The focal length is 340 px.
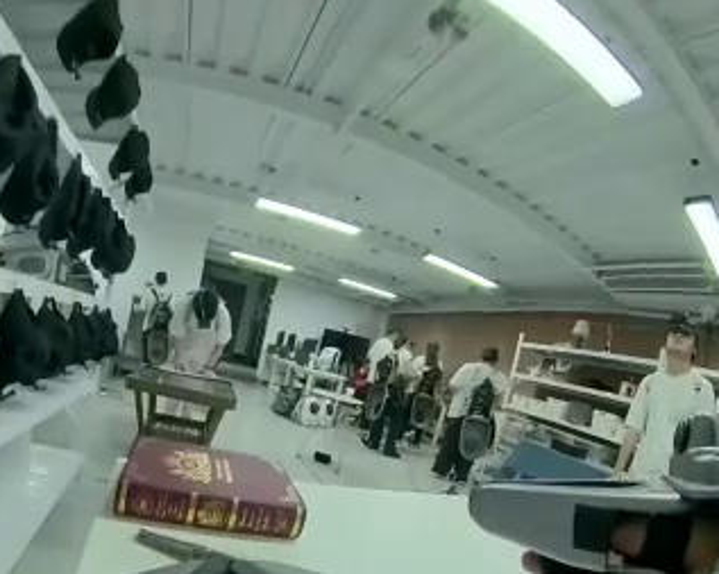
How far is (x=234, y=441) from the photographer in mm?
2800

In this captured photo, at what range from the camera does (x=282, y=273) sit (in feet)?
16.521

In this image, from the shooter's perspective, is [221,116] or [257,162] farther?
[257,162]

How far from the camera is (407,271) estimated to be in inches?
218.75

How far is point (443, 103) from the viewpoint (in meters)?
2.598

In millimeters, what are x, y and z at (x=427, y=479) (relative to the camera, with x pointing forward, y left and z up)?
(3398, -839, -1957)

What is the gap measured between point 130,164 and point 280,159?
2.548 m

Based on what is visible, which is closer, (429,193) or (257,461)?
(257,461)

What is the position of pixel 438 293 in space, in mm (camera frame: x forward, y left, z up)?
(5840, -1261, -87)

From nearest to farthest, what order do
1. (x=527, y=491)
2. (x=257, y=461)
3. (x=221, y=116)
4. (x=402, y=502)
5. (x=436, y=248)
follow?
(x=527, y=491), (x=257, y=461), (x=402, y=502), (x=221, y=116), (x=436, y=248)

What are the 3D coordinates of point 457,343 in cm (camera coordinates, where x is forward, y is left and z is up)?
(569.0, -156.5, -84.3)

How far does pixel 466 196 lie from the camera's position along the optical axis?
376.5cm

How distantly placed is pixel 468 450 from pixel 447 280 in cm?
283.5

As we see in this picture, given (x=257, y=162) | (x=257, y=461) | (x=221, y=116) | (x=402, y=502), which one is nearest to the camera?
(x=257, y=461)

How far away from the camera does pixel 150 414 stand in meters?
1.782

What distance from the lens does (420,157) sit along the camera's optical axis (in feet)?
10.113

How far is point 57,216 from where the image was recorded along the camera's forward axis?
0.691 meters

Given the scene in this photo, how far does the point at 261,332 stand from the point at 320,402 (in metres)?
1.328

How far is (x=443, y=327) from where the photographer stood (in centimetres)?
590.8

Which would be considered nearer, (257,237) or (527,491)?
(527,491)

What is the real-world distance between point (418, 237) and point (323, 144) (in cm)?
220.3

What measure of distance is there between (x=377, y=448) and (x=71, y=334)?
13.503 ft

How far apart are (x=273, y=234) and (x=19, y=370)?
181.04 inches
